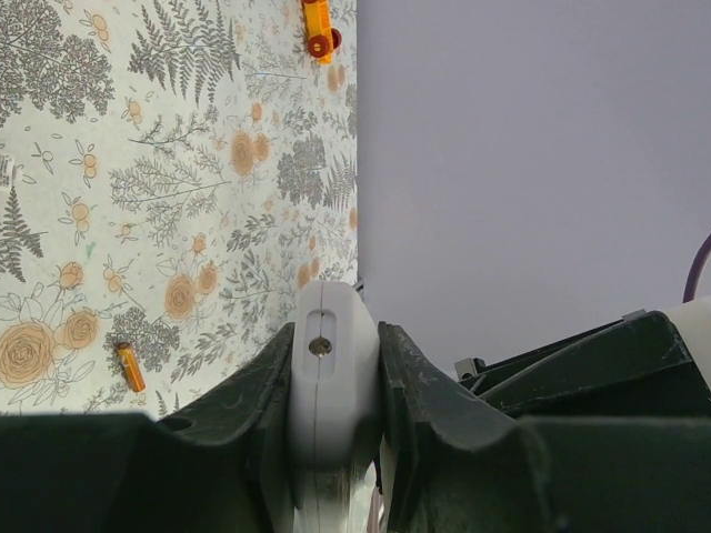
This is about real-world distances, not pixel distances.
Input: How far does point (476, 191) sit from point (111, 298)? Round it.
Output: approx. 0.62 meters
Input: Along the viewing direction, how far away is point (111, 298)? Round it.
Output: approx. 0.36 meters
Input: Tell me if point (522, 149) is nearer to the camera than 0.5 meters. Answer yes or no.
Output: no
